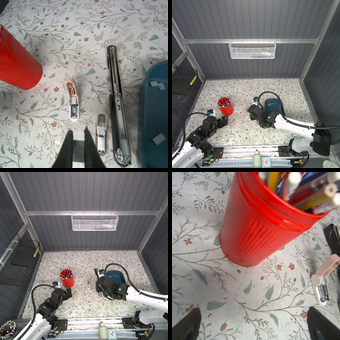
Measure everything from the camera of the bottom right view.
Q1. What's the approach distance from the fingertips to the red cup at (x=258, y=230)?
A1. about 1.7in

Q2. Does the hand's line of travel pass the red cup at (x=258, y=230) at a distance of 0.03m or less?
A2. no

